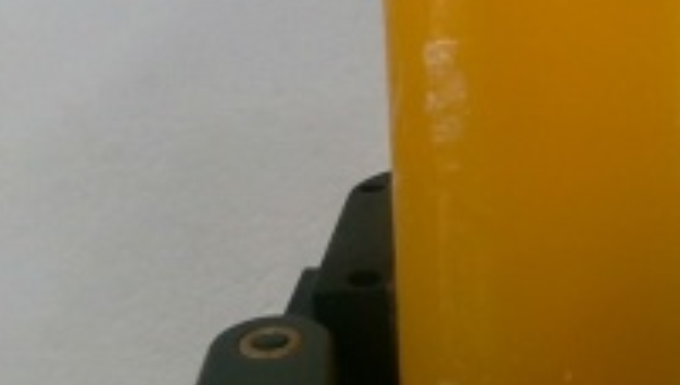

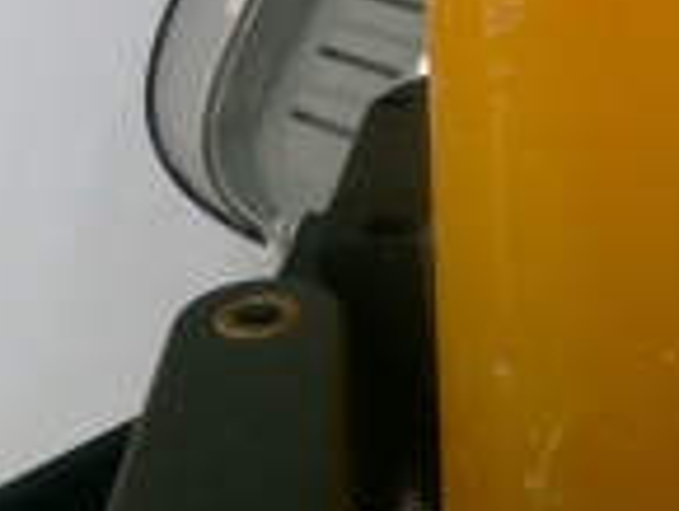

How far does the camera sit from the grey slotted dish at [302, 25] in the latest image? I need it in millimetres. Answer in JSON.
{"estimate_mm": 238}
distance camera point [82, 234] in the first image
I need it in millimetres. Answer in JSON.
{"estimate_mm": 194}
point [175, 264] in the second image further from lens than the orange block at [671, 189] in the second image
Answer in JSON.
{"estimate": true}
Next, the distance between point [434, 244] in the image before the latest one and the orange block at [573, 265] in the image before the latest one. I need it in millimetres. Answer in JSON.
{"estimate_mm": 14}
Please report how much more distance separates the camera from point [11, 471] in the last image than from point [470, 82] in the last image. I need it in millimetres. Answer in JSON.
{"estimate_mm": 224}
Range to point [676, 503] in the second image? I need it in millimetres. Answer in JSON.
{"estimate_mm": 69}
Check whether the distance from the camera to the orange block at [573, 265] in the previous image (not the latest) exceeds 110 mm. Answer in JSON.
{"estimate": false}
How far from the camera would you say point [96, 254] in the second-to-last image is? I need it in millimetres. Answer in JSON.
{"estimate_mm": 192}
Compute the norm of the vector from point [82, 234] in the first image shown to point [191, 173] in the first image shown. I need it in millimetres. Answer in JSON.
{"estimate_mm": 30}
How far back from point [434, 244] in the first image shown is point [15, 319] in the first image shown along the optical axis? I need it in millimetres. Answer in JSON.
{"estimate_mm": 120}
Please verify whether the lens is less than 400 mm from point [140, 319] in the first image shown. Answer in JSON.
{"estimate": true}
